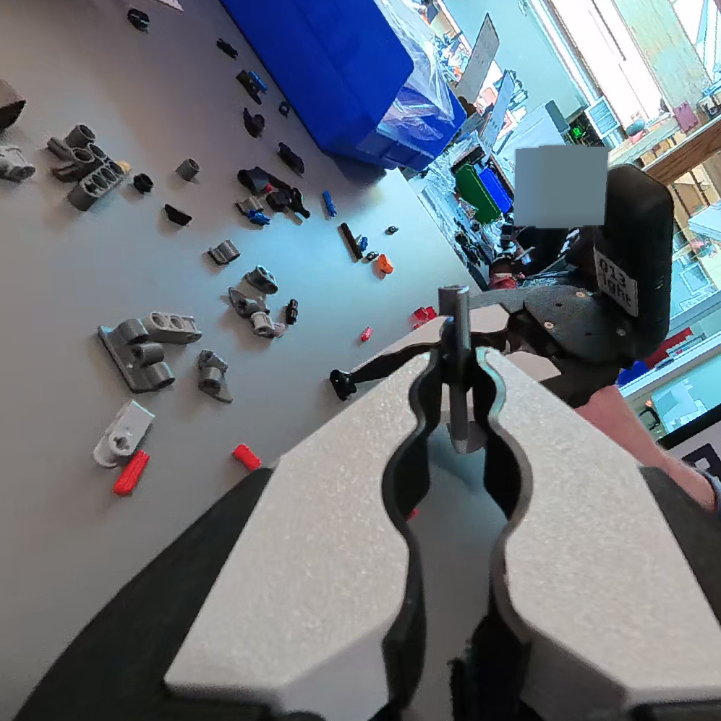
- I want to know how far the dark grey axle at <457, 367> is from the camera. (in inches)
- 5.3in
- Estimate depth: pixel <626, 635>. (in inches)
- 2.4in
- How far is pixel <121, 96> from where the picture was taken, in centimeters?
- 31.0cm
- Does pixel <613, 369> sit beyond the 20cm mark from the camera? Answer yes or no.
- yes
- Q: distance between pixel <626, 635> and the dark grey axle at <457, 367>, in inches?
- 3.1in
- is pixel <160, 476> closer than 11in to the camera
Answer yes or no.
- yes
